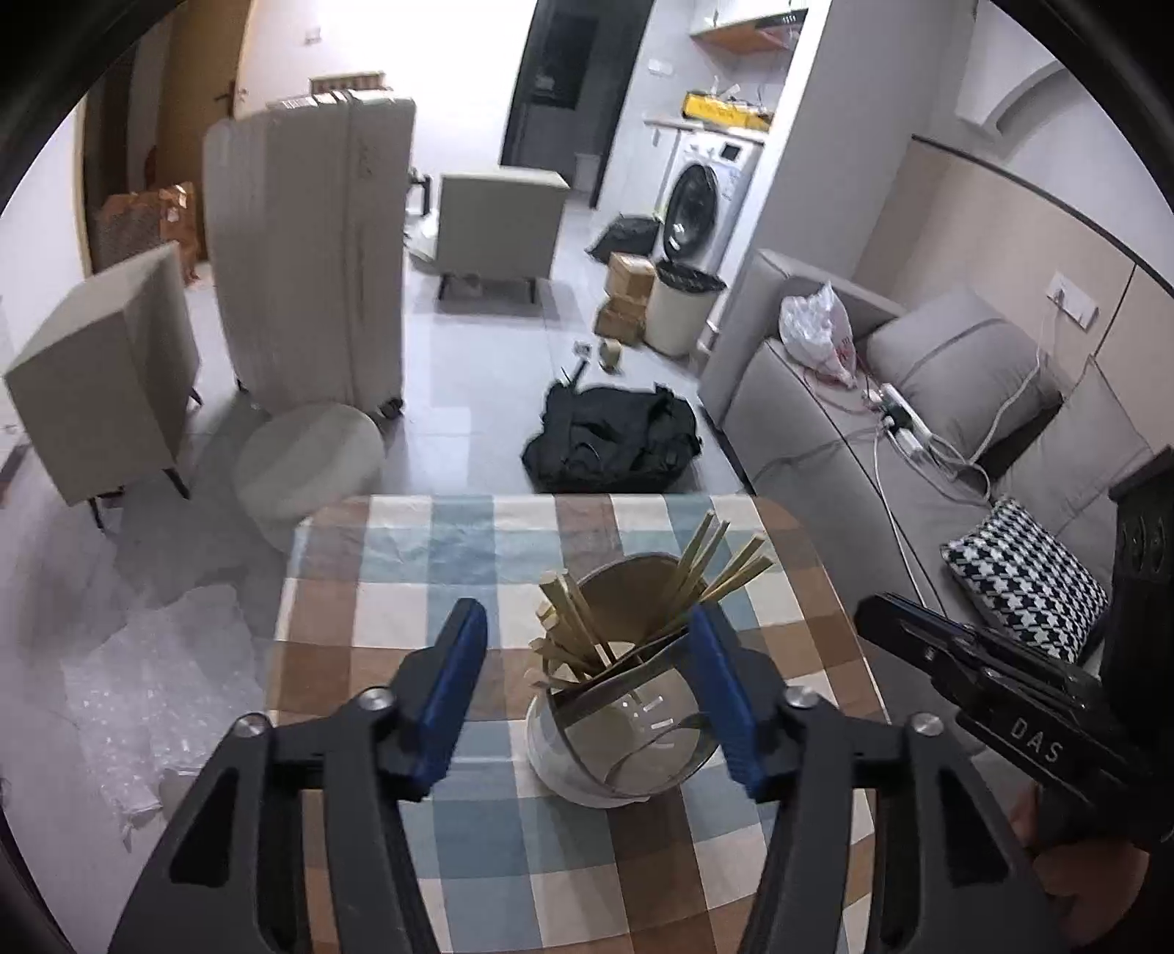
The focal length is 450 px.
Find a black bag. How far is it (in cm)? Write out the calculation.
Location: (610, 441)
Endpoints: (540, 418), (687, 469)
Size in pixels = √((687 - 540)² + (469 - 418)²) = 156 px
Physical size ≈ 35.2 cm
Depth = focal length × physical size / size in pixels = 450 × 35.2 / 156 = 101.5 cm
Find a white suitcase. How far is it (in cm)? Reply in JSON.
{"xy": [309, 250], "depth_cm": 55.4}
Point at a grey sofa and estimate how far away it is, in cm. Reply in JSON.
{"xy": [844, 456], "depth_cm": 72.5}
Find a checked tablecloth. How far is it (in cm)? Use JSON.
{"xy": [412, 573], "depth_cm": 38.3}
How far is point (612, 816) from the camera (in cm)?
28.0
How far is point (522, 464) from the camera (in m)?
1.004
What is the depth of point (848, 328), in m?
0.885
